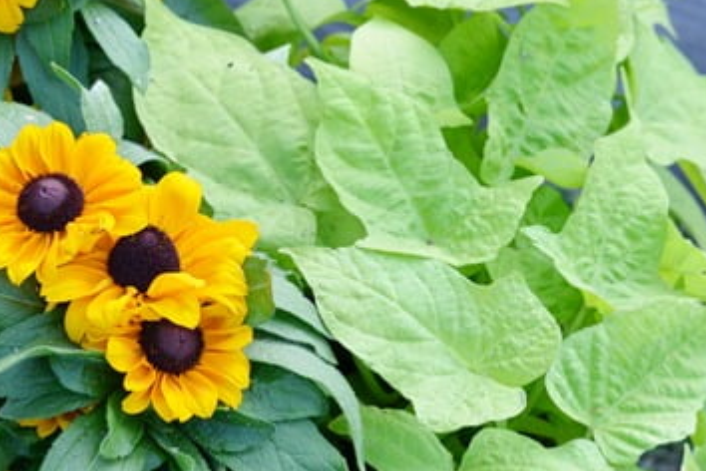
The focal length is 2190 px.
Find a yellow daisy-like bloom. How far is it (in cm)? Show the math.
Position in the image: (156, 266)
Edges: (52, 304), (252, 224)
Size in pixels = √((252 − 52)² + (304 − 224)²) = 215 px
Real size ≈ 5.9 cm
Depth = focal length × real size ÷ size in pixels = 2190 × 5.9 ÷ 215 = 60.1 cm
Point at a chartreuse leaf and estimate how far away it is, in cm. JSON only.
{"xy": [232, 124], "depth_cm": 70.4}
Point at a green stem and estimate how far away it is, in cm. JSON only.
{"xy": [302, 24], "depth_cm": 76.7}
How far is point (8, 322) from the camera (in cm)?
62.1
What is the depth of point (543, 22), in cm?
72.5
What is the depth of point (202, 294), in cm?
59.8
